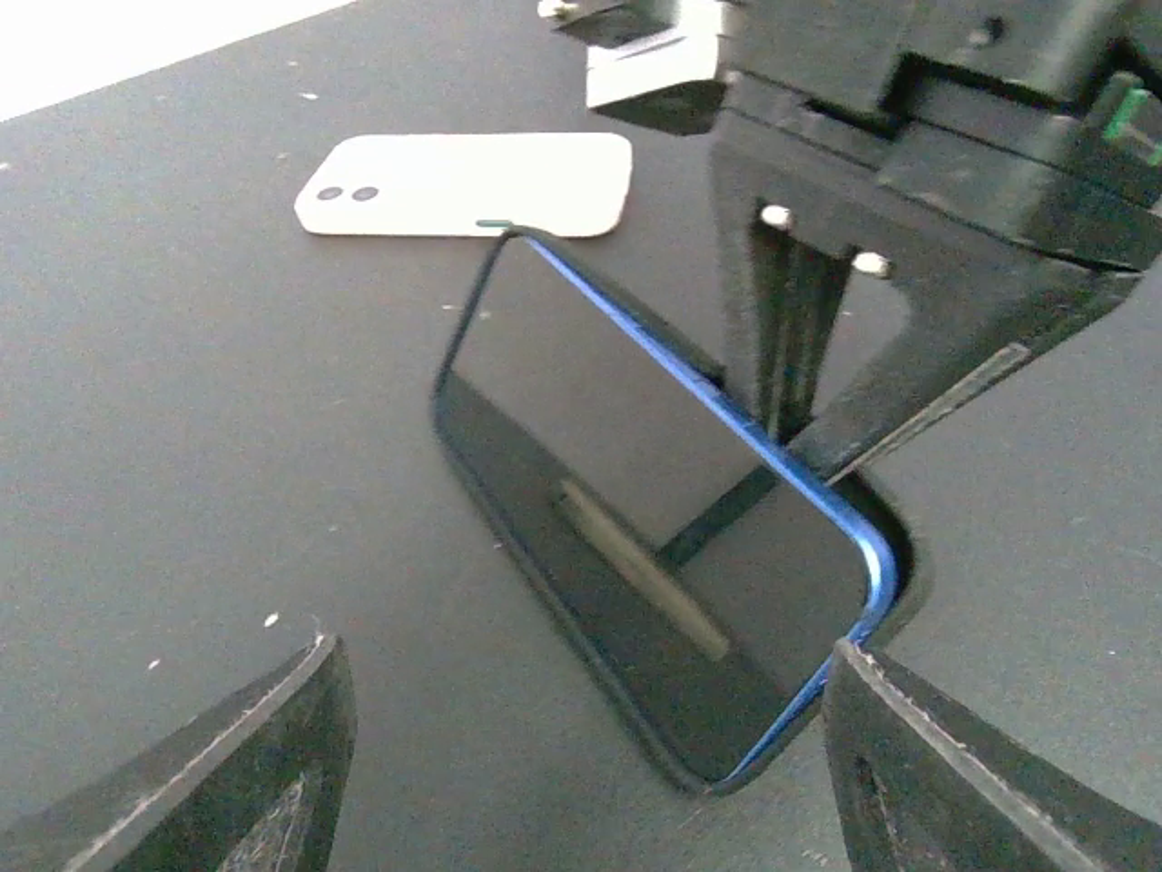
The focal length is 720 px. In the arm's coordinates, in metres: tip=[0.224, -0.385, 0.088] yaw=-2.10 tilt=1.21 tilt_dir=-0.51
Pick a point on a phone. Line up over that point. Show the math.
Phone: pixel (703, 571)
Where the gripper would land: (607, 851)
Gap right in the image ≈ 0.023 m
Gap up in the image ≈ 0.045 m
Image right, in the arm's axes = (cos(yaw), sin(yaw)) = (cos(-2.10), sin(-2.10)) = (-0.505, -0.863)
Image up, in the arm's axes = (-sin(yaw), cos(yaw)) = (0.863, -0.505)
Move = gap right × image right + gap up × image up = 0.023 × (-0.505, -0.863) + 0.045 × (0.863, -0.505) = (0.027, -0.043) m
Target = tip + move = (0.224, -0.385) + (0.027, -0.043) = (0.251, -0.428) m
Length of the move = √(0.027² + (-0.043)²) = 0.051 m
Lined up before moving (within 0.02 m)? 0.051 ≥ 0.02, so no
